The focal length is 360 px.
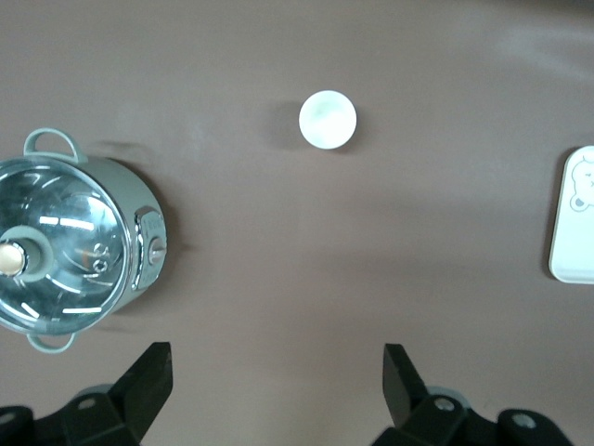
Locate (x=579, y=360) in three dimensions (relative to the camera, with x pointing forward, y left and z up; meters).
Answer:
(0.620, -0.486, -0.232)

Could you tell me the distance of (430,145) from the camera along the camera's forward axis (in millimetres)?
574

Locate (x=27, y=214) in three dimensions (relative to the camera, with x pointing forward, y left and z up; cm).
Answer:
(50.1, 38.4, 1.8)

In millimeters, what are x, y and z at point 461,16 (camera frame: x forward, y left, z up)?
(546, -248, 323)

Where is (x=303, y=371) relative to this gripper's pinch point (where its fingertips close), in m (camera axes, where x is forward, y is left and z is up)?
(0.468, -0.016, -0.191)

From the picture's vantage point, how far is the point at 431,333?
61.8cm

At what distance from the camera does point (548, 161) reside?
1.881ft

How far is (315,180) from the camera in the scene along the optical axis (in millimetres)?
585

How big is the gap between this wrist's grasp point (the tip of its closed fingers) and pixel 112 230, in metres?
0.44

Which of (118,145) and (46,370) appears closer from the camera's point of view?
(118,145)

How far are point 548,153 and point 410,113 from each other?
0.763ft

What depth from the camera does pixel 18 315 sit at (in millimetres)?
494

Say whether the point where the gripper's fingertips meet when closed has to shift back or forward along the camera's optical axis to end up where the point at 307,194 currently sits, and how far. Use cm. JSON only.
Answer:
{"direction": "forward", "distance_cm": 42.4}

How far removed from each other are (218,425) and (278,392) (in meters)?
0.13

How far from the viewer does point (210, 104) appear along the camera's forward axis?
57.1cm

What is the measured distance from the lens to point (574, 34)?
21.53 inches

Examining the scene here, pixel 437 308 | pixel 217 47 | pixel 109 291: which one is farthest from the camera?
pixel 437 308

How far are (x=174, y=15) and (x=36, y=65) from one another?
235 millimetres

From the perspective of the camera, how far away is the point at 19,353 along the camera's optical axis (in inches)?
25.06

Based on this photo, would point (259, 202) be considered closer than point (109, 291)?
No

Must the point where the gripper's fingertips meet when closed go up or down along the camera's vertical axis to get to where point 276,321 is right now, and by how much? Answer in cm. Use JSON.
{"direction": "down", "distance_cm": 10.0}

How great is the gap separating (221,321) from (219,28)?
47.7cm

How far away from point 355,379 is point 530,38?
621 millimetres

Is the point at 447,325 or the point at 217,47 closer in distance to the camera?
the point at 217,47

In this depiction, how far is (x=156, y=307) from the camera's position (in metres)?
0.62

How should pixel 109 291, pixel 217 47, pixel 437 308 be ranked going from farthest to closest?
pixel 437 308, pixel 217 47, pixel 109 291

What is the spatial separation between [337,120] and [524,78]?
31.3 centimetres
